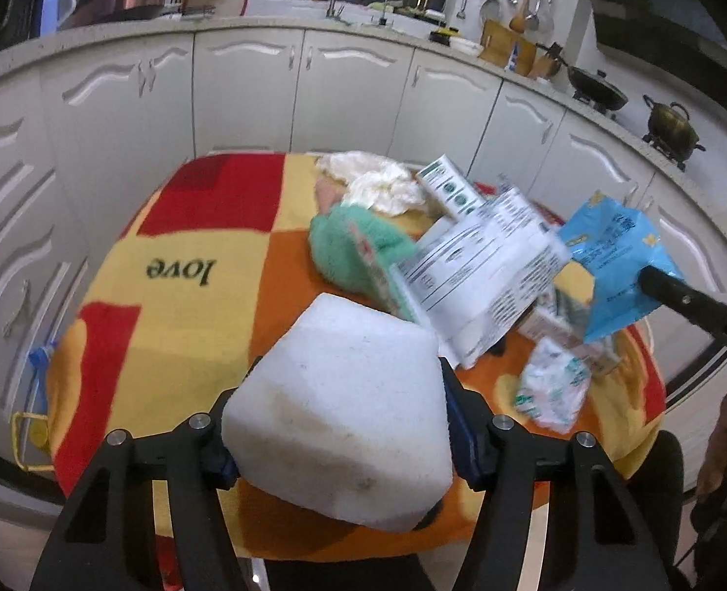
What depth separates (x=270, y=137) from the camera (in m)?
1.172

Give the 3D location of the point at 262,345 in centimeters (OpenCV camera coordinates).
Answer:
(-5.9, 3.0, 17.0)

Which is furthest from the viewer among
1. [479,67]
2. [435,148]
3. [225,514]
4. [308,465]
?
[435,148]

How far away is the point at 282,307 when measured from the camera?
0.192 meters

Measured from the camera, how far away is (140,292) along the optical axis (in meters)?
0.170

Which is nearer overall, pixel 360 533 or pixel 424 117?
pixel 360 533

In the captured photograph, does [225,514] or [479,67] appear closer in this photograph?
[225,514]

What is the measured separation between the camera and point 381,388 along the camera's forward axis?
8.2 centimetres

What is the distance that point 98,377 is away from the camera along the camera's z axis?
4.86 inches

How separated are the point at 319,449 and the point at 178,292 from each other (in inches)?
6.69

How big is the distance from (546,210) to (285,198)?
41.5 cm

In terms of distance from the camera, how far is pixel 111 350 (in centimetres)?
13.7

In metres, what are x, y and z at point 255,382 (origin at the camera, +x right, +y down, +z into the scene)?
(-0.029, 0.024, 0.076)

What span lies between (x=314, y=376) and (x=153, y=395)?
0.389ft

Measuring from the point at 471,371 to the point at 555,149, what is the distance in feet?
3.679

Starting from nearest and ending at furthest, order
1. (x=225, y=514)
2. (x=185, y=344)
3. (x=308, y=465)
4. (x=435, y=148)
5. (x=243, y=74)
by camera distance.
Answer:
(x=308, y=465)
(x=225, y=514)
(x=185, y=344)
(x=243, y=74)
(x=435, y=148)

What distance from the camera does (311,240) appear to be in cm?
21.2

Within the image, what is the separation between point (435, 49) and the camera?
937 mm

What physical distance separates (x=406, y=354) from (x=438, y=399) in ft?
0.066

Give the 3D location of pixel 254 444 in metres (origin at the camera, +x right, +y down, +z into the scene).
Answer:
(-0.027, 0.037, 0.065)

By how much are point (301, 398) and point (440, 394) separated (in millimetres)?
42

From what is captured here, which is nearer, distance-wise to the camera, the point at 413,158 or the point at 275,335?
the point at 275,335

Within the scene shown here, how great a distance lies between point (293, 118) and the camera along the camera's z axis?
112.3 cm
